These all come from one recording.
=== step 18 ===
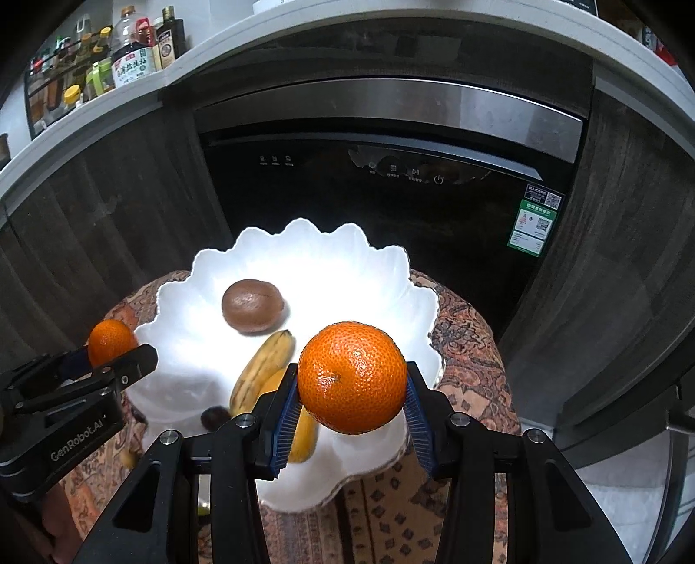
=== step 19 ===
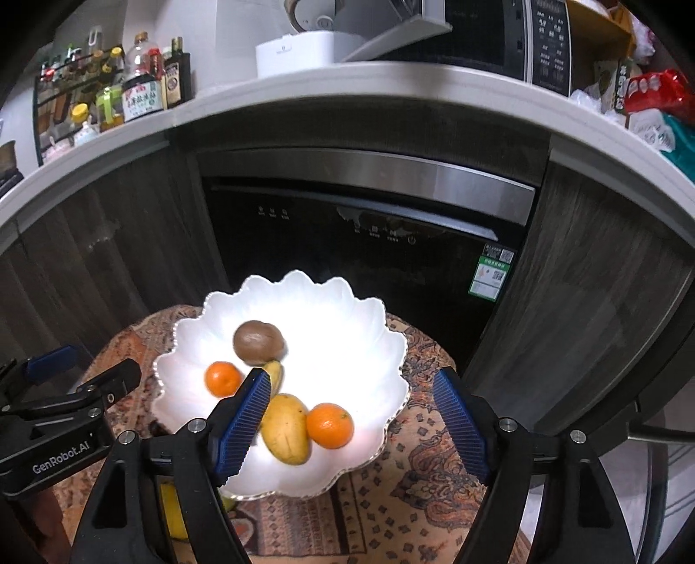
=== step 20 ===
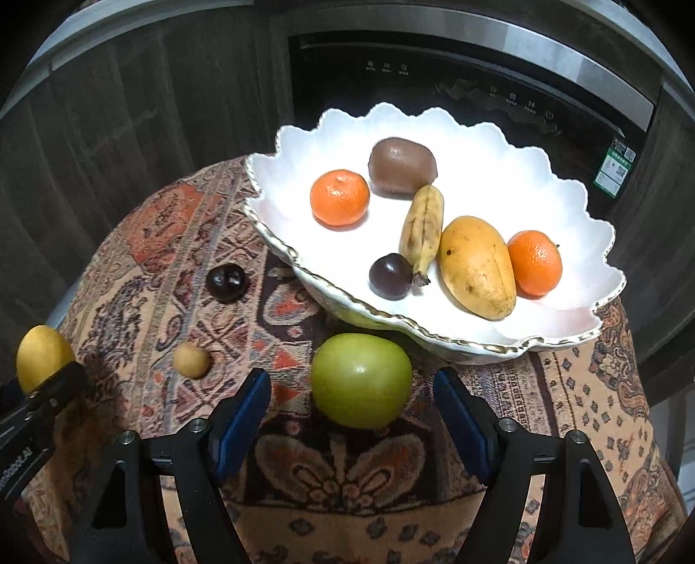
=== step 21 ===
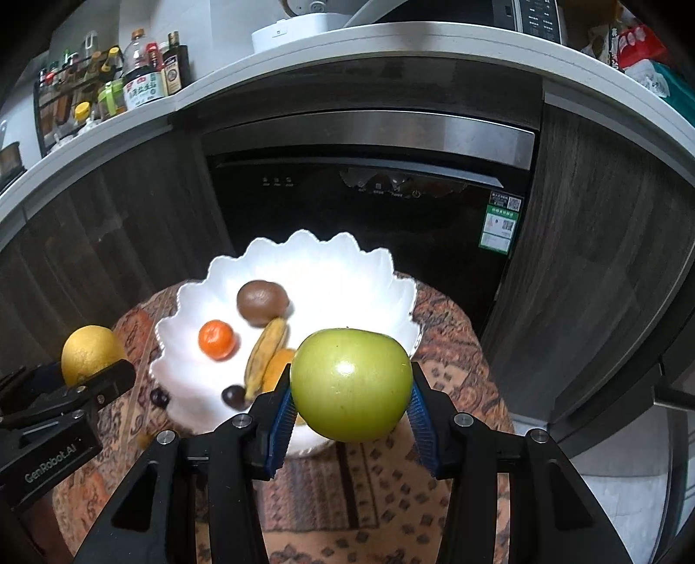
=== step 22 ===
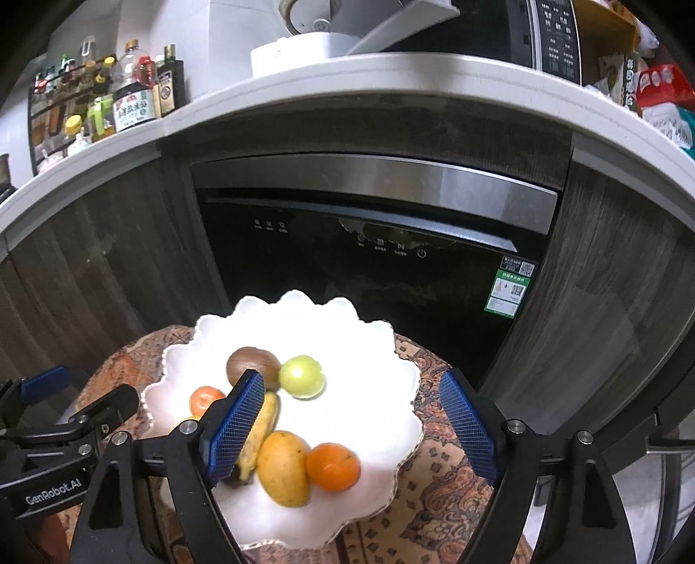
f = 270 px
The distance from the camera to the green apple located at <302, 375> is 26 centimeters.
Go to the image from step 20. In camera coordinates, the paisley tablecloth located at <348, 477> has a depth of 11 centimeters.
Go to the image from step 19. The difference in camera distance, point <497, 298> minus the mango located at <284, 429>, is 12 centimeters.
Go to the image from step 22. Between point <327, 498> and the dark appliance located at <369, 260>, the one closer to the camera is point <327, 498>.
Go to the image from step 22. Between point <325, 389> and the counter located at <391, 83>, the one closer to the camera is the counter located at <391, 83>.
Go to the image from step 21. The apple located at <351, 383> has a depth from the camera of 8 centimeters.
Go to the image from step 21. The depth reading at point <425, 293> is 35 centimeters.
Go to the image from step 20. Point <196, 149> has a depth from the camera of 35 centimeters.
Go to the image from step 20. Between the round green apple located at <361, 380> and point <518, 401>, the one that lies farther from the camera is point <518, 401>.
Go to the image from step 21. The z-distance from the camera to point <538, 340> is 39 centimeters.
